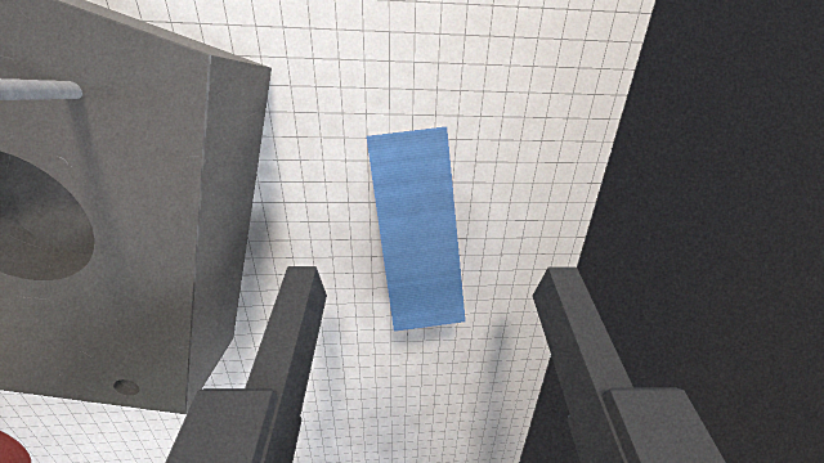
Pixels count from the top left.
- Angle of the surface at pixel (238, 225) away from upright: 0°
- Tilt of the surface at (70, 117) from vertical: 90°
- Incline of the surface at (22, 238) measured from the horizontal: 90°
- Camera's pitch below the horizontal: 65°
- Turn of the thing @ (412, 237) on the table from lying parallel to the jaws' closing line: 84°
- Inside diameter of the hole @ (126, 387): 1 cm
